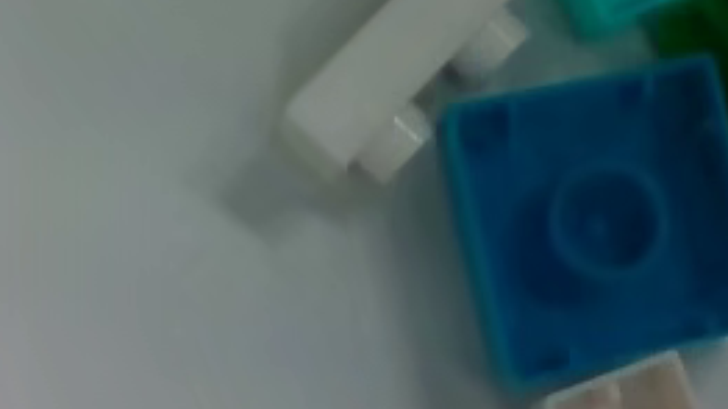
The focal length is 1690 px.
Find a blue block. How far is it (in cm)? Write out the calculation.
Location: (604, 223)
Edges: (566, 82), (642, 358)
Size in the image = √((642 − 566)² + (358 − 82)²) = 286 px
Real size ≈ 3.2 cm
Distance = focal length × real size ÷ size in the image = 1690 × 3.2 ÷ 286 = 18.9 cm
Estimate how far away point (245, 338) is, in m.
0.191
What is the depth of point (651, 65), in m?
0.192
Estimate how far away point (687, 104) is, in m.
0.192
